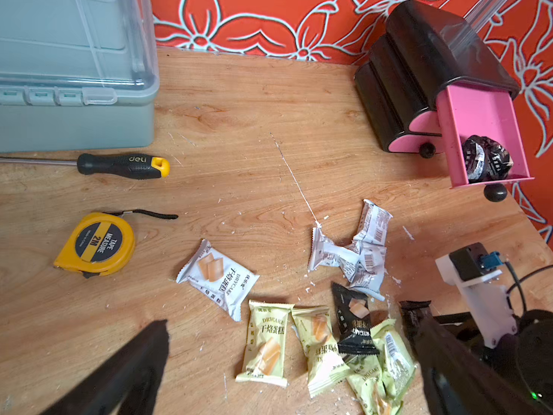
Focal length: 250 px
Input: Which gripper side, left or right, should face away from the yellow tape measure for a sideways push, as the camera sees it?
Output: right
Input: If columns are counted from the image's left edge, is the yellow tape measure's column number minus the white packet at x=227, y=285's negative or positive?
Output: negative
